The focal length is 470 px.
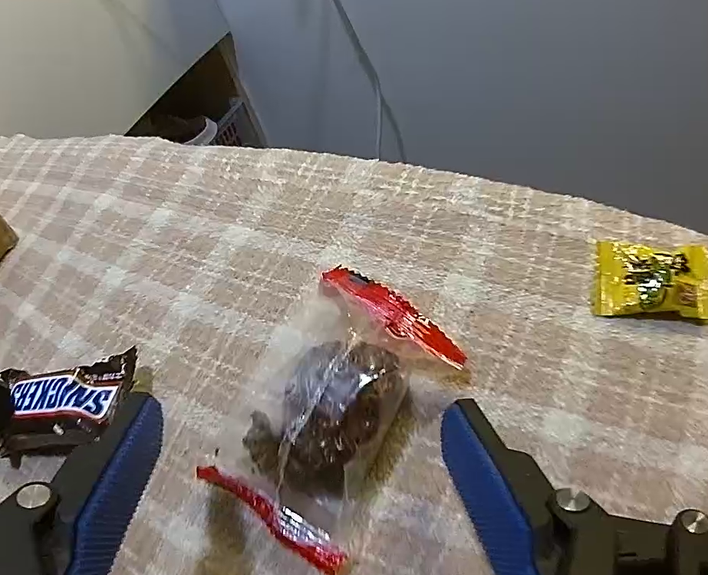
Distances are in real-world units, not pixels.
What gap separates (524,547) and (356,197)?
0.15 meters

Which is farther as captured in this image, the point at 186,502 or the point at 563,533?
the point at 186,502

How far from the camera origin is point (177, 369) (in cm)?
16.5

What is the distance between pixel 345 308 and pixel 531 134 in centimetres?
53.9

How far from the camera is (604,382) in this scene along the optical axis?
132 millimetres

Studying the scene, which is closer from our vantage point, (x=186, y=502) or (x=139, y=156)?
(x=186, y=502)

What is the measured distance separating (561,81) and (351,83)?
0.30m

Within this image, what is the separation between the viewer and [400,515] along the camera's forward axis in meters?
0.12

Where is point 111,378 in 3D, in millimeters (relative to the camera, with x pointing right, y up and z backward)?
(-87, -33, -153)

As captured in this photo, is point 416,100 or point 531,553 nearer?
point 531,553

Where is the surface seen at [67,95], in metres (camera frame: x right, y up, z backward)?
(-0.320, 0.221, -0.434)

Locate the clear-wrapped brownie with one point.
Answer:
(330, 409)

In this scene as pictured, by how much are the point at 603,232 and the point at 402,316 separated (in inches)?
3.52

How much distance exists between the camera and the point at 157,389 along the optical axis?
162mm

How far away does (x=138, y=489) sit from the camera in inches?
3.48

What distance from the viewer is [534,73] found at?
502 mm

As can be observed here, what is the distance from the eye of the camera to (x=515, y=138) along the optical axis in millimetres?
592

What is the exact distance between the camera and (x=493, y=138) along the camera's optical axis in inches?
24.02
